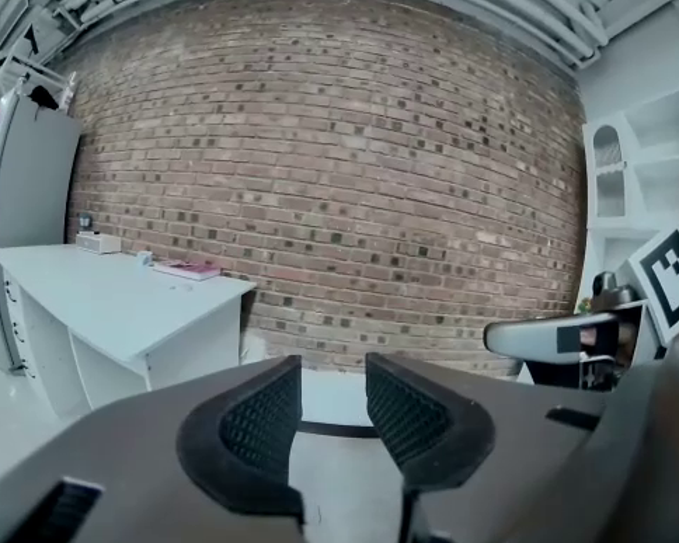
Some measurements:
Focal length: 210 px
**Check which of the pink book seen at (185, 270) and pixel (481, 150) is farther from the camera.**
Pixel (481, 150) is further.

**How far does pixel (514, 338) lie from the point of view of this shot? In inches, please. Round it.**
It's 5 in away.

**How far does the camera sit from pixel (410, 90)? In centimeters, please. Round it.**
About 75 cm.

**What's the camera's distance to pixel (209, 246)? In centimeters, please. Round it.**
About 84 cm.

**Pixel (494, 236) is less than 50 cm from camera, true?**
No

